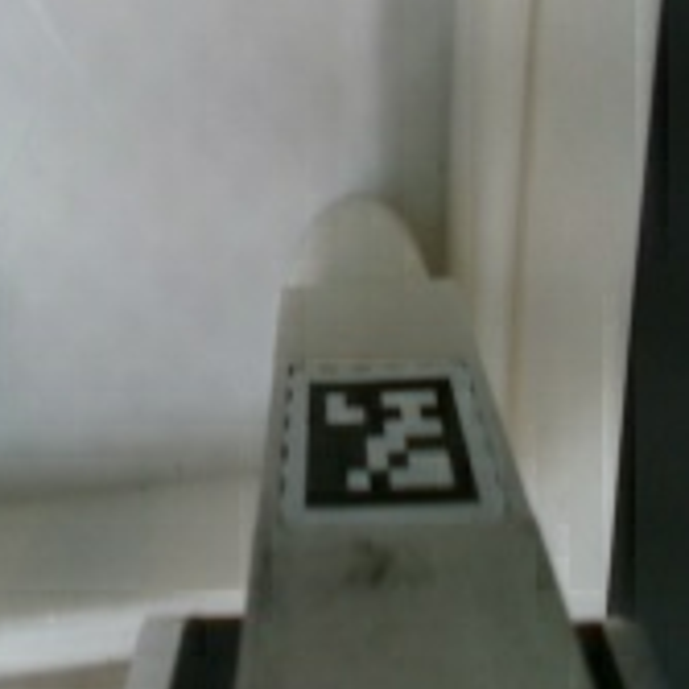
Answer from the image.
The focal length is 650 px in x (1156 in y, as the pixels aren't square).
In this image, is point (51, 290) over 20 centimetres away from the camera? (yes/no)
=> no
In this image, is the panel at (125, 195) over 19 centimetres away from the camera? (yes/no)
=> no
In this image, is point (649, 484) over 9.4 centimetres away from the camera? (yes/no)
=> yes
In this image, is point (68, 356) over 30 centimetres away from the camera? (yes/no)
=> no
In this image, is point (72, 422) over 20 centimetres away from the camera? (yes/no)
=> no
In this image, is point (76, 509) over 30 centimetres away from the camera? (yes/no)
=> no
